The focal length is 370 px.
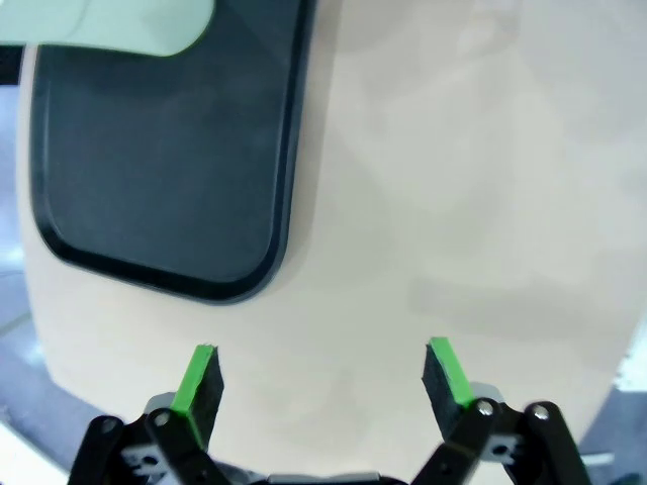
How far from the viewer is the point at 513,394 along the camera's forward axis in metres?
0.25

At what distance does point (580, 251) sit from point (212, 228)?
0.26m

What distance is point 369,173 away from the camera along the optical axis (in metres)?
0.22

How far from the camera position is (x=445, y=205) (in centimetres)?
22.0

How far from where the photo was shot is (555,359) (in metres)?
0.23

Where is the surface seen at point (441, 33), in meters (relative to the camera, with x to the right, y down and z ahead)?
(0.073, -0.132, 0.190)

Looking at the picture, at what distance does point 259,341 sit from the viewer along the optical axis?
27.4 centimetres

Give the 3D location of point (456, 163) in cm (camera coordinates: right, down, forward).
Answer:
(8.2, -5.3, 21.1)

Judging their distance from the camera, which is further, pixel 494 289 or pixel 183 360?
pixel 183 360

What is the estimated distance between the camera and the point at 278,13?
201mm

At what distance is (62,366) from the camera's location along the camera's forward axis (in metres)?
0.35

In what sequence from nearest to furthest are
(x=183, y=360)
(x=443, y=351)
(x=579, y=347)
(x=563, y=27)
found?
(x=443, y=351)
(x=563, y=27)
(x=579, y=347)
(x=183, y=360)

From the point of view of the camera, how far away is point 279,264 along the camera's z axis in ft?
0.77

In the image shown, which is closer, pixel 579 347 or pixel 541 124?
pixel 541 124

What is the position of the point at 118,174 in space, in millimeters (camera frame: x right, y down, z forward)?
(-162, -59, 255)

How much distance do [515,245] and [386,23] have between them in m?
0.16

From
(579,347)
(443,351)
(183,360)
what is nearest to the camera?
(443,351)

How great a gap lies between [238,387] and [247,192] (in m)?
0.17

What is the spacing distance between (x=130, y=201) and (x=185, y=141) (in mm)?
70

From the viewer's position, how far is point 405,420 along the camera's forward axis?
271 mm

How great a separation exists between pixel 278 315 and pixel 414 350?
0.336ft

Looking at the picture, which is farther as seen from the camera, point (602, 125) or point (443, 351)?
point (602, 125)

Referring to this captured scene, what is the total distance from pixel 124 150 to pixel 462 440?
0.28 m
